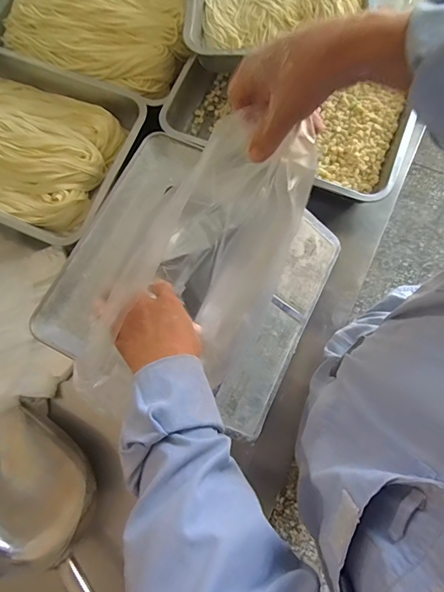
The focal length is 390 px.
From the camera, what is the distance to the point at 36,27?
2.226 feet

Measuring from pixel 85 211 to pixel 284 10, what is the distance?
1.479 ft

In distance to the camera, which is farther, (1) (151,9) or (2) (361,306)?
(2) (361,306)

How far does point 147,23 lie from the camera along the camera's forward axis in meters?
0.662

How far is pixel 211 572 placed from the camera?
24.0 cm

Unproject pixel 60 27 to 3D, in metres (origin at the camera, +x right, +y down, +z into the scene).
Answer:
(-0.277, -0.459, 0.672)

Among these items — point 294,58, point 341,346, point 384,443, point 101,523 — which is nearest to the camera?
point 384,443

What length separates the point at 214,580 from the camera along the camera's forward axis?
0.238m

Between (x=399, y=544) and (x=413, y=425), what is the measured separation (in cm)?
6.7

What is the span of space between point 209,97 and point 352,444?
25.77 inches

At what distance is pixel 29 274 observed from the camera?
0.643 meters

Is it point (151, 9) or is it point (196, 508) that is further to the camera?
point (151, 9)

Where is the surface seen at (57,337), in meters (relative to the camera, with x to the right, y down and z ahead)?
(-0.204, 0.051, 0.489)

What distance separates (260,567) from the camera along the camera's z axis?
0.847 feet

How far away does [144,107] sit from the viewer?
654mm

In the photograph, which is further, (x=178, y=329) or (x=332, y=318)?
(x=332, y=318)

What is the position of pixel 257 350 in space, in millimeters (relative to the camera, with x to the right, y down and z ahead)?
(47, 73, 529)

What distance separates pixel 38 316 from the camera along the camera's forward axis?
1.623 ft

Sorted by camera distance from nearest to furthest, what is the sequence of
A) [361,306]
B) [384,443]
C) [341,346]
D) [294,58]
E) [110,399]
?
[384,443]
[294,58]
[110,399]
[341,346]
[361,306]

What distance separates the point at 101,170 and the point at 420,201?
4.103 feet

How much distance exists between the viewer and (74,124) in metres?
0.677

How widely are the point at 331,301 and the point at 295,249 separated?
4.80 inches

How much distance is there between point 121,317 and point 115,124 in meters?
0.422
